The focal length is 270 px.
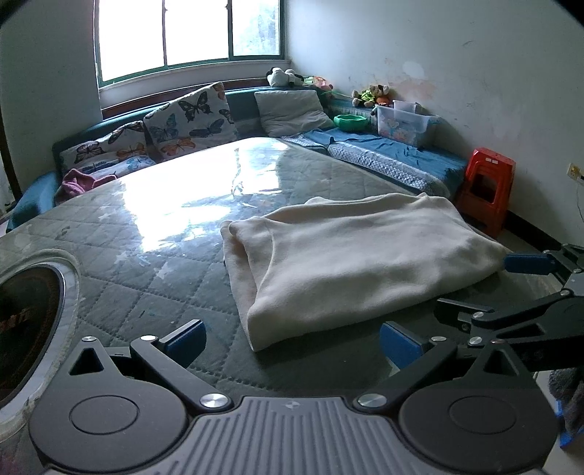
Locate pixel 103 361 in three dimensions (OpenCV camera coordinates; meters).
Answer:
(-0.063, 0.034, 0.068)

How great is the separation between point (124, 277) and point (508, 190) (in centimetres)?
194.8

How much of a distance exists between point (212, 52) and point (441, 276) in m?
3.019

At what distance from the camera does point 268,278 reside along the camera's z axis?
0.211 metres

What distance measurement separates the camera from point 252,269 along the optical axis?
0.227m

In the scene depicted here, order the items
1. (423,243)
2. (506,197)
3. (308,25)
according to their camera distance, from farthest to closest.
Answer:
(308,25), (506,197), (423,243)

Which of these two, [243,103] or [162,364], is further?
[243,103]

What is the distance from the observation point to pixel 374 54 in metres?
1.757

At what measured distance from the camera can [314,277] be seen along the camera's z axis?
20.6 cm

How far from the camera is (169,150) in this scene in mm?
1550

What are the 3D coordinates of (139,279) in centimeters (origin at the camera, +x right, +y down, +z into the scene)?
(-15.8, 2.2, 24.5)

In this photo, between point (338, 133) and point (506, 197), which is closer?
point (506, 197)

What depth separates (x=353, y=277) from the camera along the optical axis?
21.0 centimetres

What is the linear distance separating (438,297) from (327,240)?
0.395 ft

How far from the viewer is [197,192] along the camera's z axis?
0.397m

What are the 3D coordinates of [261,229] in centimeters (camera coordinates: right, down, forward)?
(-3.2, -2.7, 26.3)

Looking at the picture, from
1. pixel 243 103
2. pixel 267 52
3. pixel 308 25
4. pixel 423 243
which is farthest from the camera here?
pixel 267 52

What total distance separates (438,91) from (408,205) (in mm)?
1910

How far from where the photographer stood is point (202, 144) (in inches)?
64.86

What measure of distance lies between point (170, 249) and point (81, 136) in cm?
176.0

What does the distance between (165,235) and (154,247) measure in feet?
0.079

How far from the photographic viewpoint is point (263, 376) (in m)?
0.172

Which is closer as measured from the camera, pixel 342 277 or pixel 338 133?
pixel 342 277
